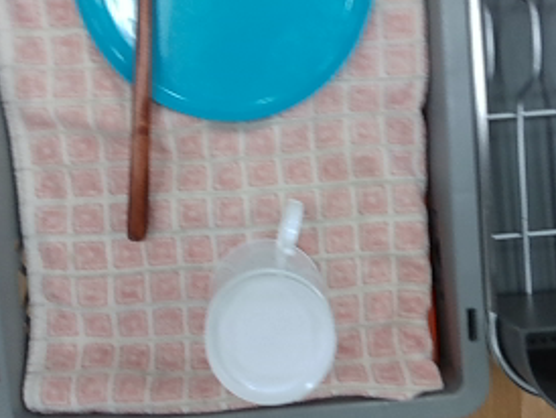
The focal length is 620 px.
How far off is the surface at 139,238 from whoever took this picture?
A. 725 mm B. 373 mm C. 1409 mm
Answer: B
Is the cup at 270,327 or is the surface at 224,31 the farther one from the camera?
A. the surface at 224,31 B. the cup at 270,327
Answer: A
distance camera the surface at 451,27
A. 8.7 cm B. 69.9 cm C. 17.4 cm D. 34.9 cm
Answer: D
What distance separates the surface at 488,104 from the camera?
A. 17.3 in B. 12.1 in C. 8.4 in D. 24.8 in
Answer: A
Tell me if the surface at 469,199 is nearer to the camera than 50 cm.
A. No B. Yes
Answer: B
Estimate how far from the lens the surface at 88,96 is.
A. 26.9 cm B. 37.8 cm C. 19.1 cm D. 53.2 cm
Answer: B
